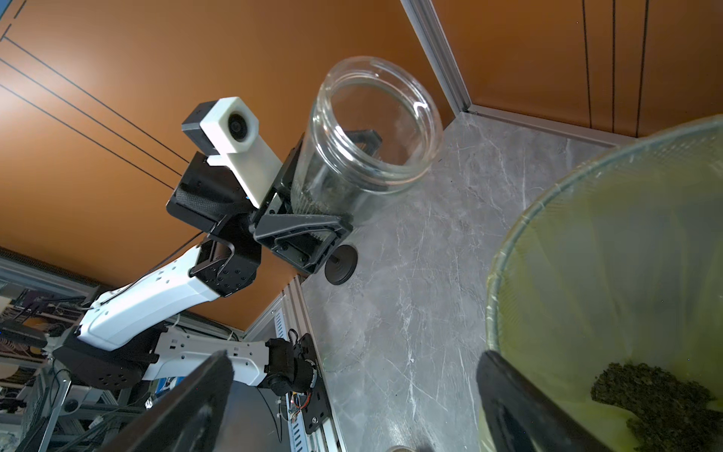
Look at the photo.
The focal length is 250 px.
Say whether the tall jar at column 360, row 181 is less than 6.5cm from the pincer tips.
(a) Yes
(b) No
=> (b) No
